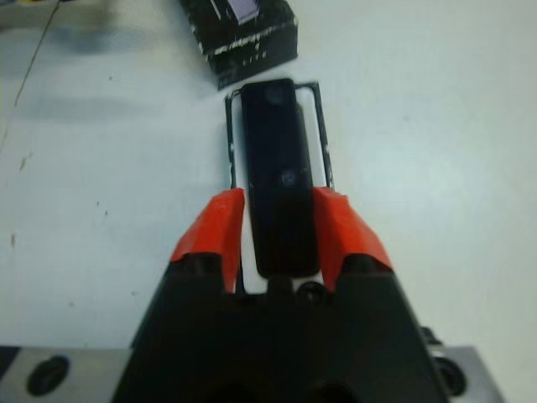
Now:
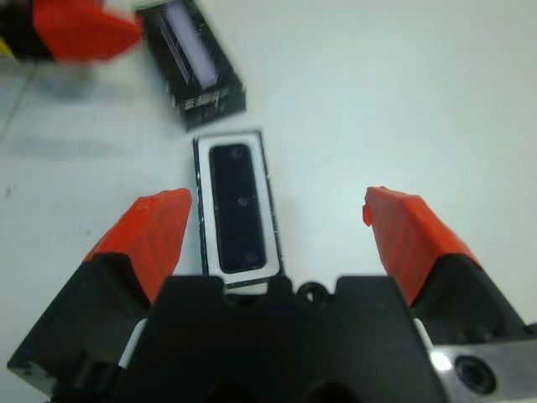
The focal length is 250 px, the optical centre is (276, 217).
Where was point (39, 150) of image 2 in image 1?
[54, 114]
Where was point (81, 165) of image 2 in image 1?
[99, 132]
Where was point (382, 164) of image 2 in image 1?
[487, 131]
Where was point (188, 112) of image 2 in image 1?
[219, 60]
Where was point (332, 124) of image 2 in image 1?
[417, 72]
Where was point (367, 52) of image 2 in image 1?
out of view
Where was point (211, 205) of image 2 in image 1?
[245, 184]
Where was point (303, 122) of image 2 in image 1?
[374, 70]
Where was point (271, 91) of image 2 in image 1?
[331, 27]
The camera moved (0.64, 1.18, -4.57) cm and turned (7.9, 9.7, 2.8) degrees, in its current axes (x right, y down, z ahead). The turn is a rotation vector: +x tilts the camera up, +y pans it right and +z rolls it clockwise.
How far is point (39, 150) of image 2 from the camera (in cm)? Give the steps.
Match in image 1: (54, 114)
Lens distortion: small
With the camera's turn undone = (54, 114) rotated by (-7.9, -9.7, -2.8) degrees = (-27, 150)
Parallax in x = -27 - 39 = -66 px
Pixels from centre = -27 - 276 = -303 px
Depth = (focal length × move right - pixels from centre × move ahead) / parallax = (250 × 0.64 - (-303) × (-4.57)) / (-66) = (160 - 1384.71) / (-66) = -1224.71 / (-66) = 18.6 cm
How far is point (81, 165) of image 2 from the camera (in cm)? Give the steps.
Match in image 1: (99, 132)
Lens distortion: small
With the camera's turn undone = (99, 132) rotated by (-7.9, -9.7, -2.8) degrees = (31, 170)
Parallax in x = 31 - 81 = -50 px
Pixels from centre = 31 - 276 = -245 px
Depth = (focal length × move right - pixels from centre × move ahead) / parallax = (250 × 0.64 - (-245) × (-4.57)) / (-50) = (160 - 1119.65) / (-50) = -959.65 / (-50) = 19.2 cm
